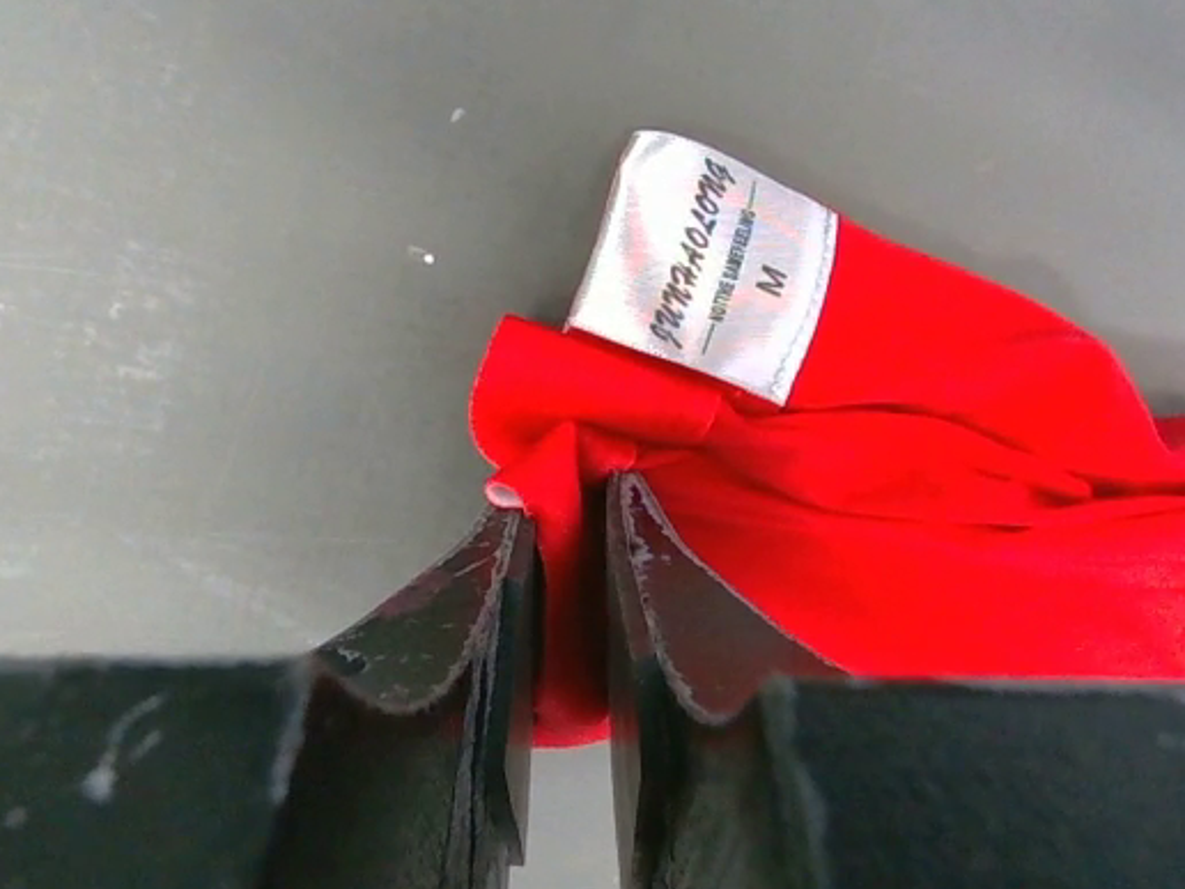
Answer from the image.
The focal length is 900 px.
(1) Which vertical direction in the frame gets the red cloth seen at <967, 501> over to the white tag?
Solution: up
(2) Given a 8 centimetres finger opening, is the white tag too wide? True or false?
Solution: False.
(3) Moving the red cloth seen at <967, 501> horizontally to reach the white tag: right or left?
Solution: left
